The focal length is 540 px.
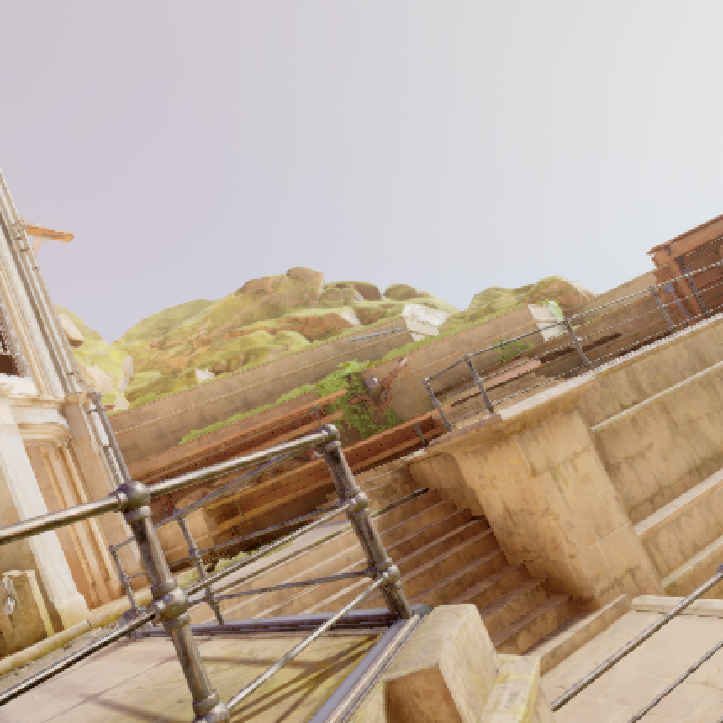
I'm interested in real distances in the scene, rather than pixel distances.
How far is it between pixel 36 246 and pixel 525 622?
1417 centimetres

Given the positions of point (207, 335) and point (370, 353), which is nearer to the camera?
point (370, 353)

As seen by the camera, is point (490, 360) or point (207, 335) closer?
point (490, 360)

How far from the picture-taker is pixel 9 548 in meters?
8.29

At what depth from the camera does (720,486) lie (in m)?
8.14

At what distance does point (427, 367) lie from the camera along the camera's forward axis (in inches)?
624

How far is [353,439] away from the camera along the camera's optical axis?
14.9 m

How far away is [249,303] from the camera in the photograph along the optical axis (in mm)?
29017

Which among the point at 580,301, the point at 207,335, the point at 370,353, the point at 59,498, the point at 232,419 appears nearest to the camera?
the point at 59,498

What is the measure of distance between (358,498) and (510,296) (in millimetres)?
21314

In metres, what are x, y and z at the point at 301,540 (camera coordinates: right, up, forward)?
(-1.03, -3.05, 8.76)

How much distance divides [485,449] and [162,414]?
1075 centimetres

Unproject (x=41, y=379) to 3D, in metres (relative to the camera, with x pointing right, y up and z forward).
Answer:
(-7.10, -0.40, 11.32)

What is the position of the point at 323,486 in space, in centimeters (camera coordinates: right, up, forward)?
(-87, -281, 1165)

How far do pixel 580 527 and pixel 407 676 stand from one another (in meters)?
5.01

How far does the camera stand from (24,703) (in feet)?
14.0

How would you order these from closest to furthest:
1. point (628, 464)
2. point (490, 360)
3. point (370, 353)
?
point (628, 464), point (490, 360), point (370, 353)

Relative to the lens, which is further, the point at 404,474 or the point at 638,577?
the point at 404,474

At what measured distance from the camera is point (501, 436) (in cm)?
641

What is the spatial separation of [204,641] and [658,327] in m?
13.7

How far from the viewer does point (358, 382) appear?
15.2 metres

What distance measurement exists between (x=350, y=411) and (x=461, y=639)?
42.1ft

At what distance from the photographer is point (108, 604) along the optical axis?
32.4ft
